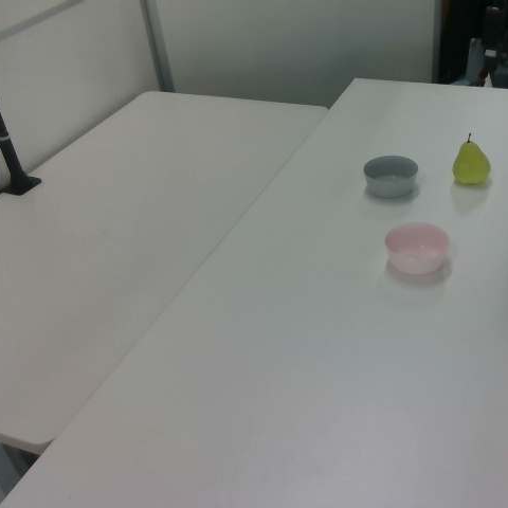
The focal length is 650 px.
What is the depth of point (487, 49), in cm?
104.5
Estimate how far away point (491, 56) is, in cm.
104.9
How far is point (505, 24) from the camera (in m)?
1.034
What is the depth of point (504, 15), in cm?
102.3
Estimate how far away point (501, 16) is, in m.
0.999
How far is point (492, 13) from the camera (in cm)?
100.1
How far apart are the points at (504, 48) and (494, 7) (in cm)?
12.3
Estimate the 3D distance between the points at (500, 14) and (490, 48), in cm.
5.3
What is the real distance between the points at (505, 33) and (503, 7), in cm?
3.9
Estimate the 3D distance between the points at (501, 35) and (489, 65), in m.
0.049
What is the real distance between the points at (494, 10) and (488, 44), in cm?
5.2
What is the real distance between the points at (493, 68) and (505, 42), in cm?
9.4
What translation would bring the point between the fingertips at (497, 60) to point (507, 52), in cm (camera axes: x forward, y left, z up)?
2.8, -2.4, 2.3
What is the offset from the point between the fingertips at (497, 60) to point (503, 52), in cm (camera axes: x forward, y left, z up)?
3.1, -1.8, 2.4
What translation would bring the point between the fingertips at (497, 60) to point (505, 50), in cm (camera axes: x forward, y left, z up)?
2.7, -2.1, 2.7
